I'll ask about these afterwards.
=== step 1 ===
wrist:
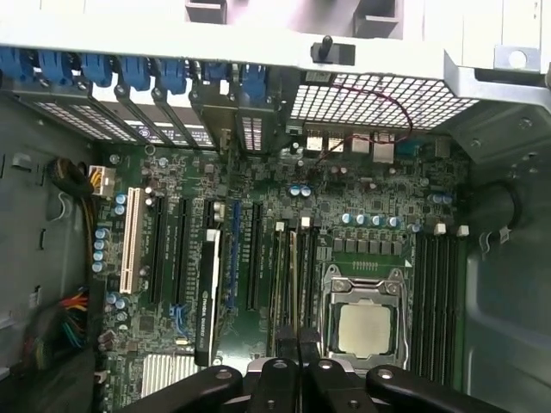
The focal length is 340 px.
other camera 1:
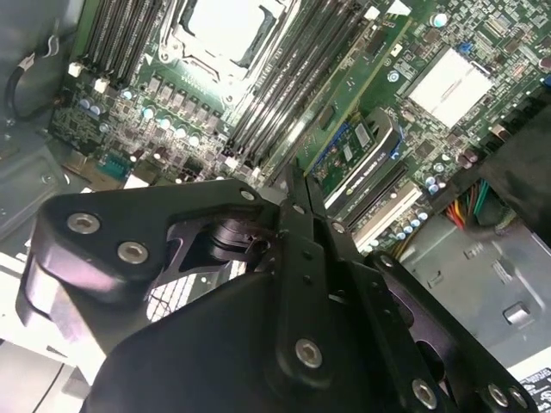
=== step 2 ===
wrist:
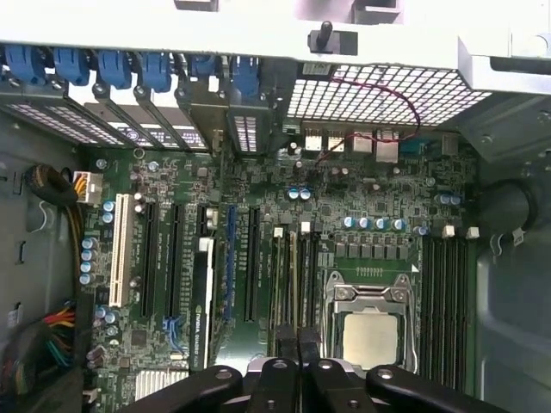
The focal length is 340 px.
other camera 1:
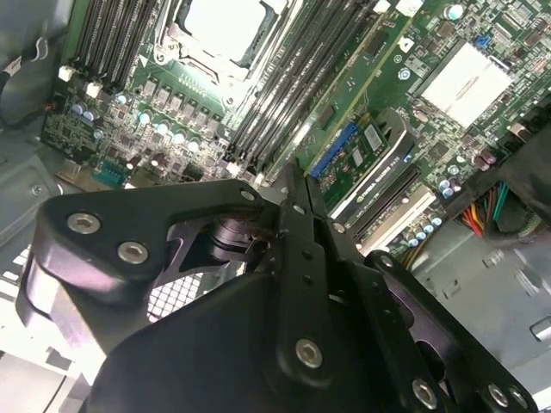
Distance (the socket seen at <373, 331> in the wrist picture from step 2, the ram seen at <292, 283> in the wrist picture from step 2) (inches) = 2.9
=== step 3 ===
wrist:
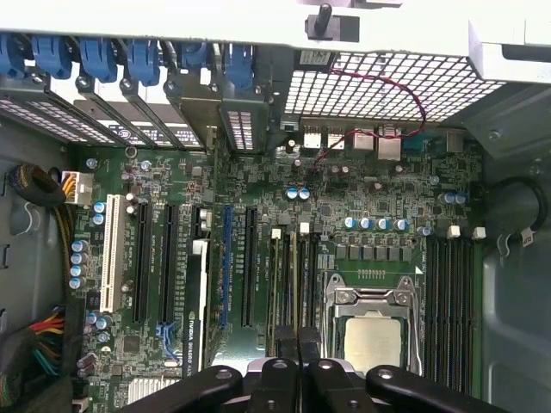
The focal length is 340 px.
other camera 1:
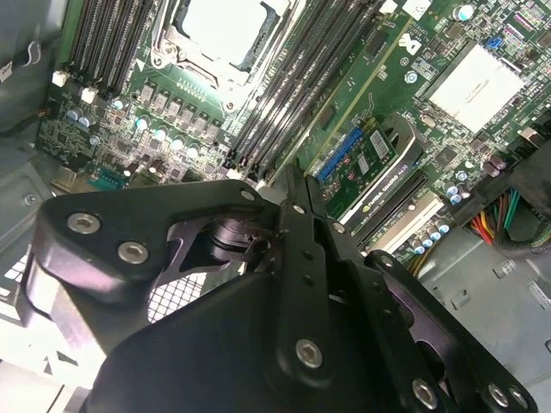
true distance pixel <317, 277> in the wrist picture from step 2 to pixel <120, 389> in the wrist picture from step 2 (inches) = 7.0
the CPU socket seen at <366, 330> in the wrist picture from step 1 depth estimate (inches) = 11.2
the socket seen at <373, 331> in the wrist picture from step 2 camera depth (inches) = 10.6
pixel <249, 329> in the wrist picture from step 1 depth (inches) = 11.3
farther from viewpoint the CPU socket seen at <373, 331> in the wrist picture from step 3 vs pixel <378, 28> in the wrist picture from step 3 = CPU socket seen at <373, 331> in the wrist picture from step 3
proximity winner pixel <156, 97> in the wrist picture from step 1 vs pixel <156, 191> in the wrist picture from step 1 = pixel <156, 97> in the wrist picture from step 1
